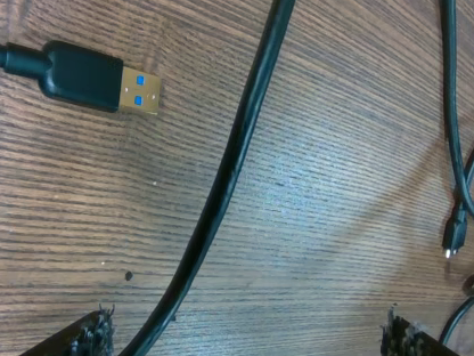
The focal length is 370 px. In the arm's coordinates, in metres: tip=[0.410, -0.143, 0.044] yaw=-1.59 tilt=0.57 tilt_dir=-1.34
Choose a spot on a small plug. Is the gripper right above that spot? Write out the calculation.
Small plug: at (456, 225)
Where the gripper would land: (172, 251)
Offset right in the picture: about 0.193 m
Offset up in the picture: about -0.026 m, ignoring height (the point only appears above the landing spot because of the viewpoint)
Picture right, in the arm's axes = (cos(yaw), sin(yaw)) = (cos(-1.59), sin(-1.59)) = (-0.019, -1.000)
Picture up, in the arm's axes = (-sin(yaw), cos(yaw)) = (1.000, -0.019)
Move = offset right * picture right + offset up * picture up = 0.193 * (-0.019, -1.000) + (-0.026) * (1.000, -0.019) = (-0.030, -0.193) m
Goal = tip + move = (0.410, -0.143) + (-0.030, -0.193) = (0.380, -0.336) m
Distance to move = sqrt((-0.030)^2 + (-0.193)^2) = 0.195 m
Lined up (within 0.02 m)? 0.195 >= 0.02, so no
